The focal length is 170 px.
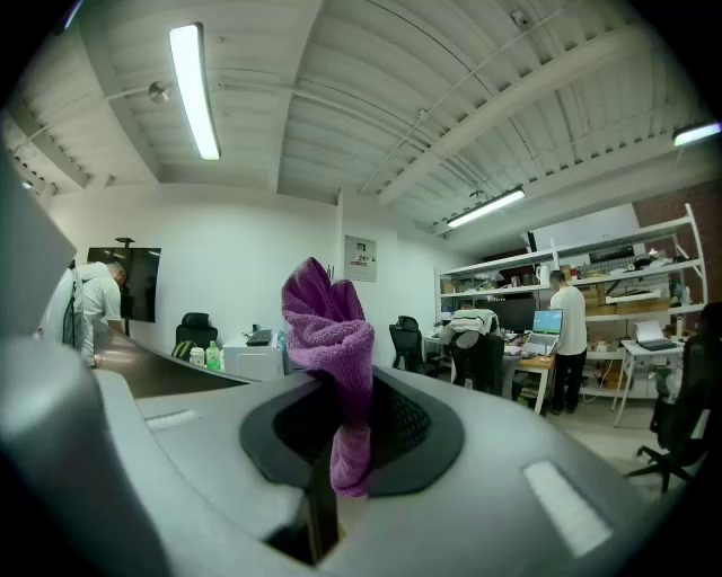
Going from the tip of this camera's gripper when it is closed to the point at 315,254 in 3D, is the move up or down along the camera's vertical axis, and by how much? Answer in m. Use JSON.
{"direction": "up", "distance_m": 0.426}

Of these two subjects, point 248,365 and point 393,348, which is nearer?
point 248,365

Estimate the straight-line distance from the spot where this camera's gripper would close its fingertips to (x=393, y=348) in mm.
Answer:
2179

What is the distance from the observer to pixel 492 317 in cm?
91.6

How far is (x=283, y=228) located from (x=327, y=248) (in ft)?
1.884

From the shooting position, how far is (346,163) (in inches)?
64.00

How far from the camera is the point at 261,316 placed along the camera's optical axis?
1.617 m

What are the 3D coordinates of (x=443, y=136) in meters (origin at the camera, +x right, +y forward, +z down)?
(0.745, 1.166, -1.360)

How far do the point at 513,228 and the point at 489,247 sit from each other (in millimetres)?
925

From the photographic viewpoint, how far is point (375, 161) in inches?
62.77

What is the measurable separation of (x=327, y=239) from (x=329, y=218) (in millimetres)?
304

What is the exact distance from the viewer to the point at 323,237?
202.4cm

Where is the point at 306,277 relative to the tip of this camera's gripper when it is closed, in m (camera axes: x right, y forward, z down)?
(-0.032, 0.008, -0.058)

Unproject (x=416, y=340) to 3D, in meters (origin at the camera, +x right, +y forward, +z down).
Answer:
(0.548, 1.619, 0.560)

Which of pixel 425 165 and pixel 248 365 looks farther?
pixel 425 165

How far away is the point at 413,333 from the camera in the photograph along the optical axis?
1650 millimetres

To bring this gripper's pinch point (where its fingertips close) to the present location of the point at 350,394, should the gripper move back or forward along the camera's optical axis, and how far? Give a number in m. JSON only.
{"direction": "back", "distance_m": 0.019}

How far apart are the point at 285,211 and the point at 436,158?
1.725 meters

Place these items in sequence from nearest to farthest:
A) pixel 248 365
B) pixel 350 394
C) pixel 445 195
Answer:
1. pixel 350 394
2. pixel 248 365
3. pixel 445 195

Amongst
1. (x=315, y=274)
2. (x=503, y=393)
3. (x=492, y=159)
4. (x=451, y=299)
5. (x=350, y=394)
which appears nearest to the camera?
(x=350, y=394)

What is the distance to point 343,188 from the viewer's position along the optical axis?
201.5 centimetres

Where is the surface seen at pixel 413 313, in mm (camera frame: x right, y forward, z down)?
(770, 2478, 429)

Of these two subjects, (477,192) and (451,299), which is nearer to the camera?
(477,192)

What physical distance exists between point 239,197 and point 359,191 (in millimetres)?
1489

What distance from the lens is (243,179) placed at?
5.262 ft

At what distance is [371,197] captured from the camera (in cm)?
218.3

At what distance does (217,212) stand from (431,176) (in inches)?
98.68
